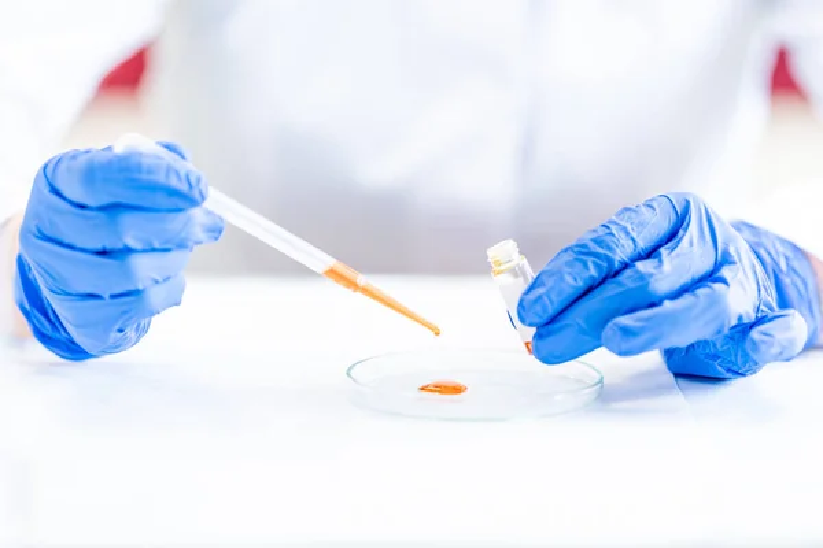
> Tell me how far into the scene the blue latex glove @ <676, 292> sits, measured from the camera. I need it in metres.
0.529 metres.
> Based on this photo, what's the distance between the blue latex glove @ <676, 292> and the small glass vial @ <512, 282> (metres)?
0.062 metres.
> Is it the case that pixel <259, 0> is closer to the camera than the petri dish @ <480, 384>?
Nope.
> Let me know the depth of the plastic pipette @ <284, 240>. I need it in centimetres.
54.3 centimetres.
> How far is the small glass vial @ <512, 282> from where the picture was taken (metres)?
0.547 metres.
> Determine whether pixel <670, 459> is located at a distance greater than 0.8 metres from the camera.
Nope.
